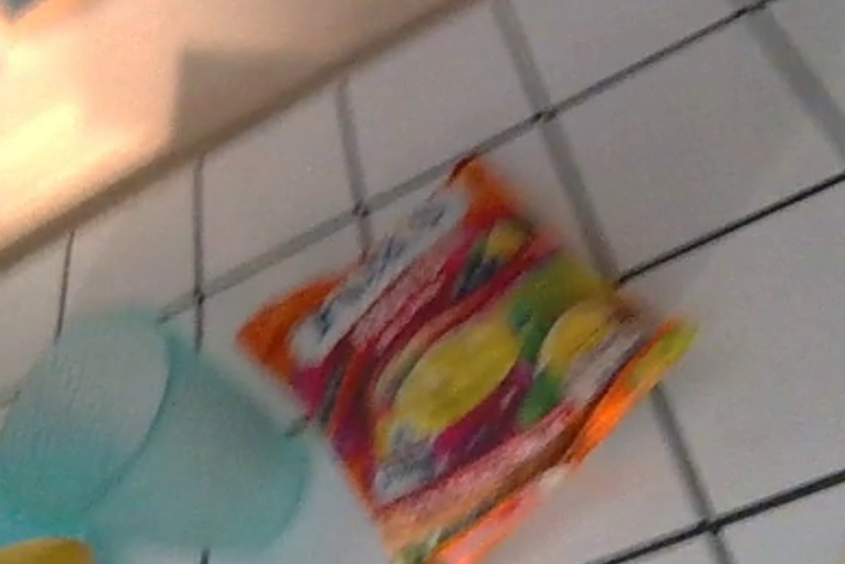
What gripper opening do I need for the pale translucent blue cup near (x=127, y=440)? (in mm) I'd estimate 65 mm.
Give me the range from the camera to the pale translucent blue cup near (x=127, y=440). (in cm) That's 27.2 cm.
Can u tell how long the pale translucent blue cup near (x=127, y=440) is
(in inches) It measures roughly 4.4 in.
